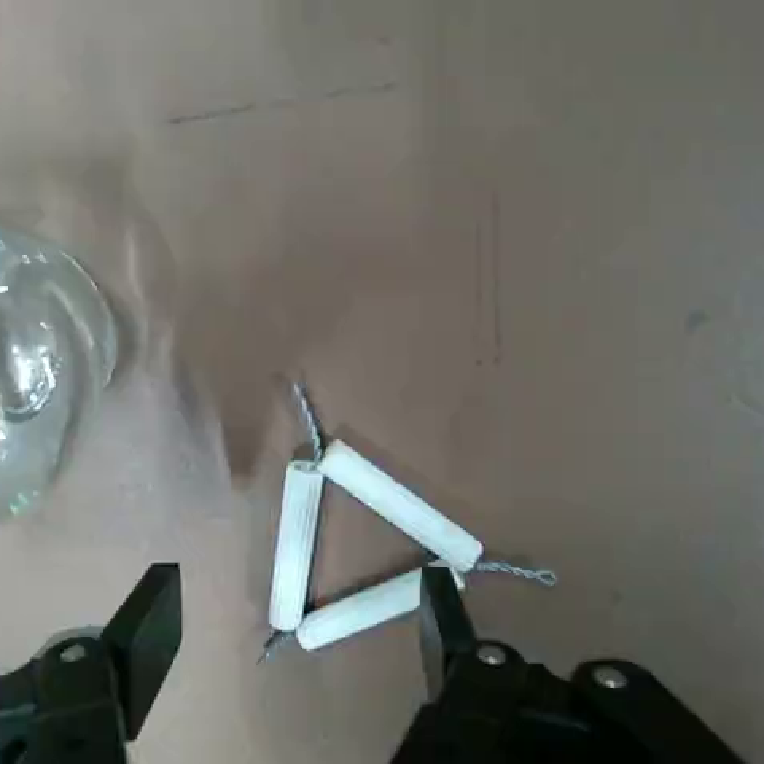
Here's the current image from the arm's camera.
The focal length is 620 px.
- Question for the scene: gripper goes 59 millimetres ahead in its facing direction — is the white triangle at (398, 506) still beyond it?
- no
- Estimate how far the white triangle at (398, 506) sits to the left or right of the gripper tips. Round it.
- 1 inch right
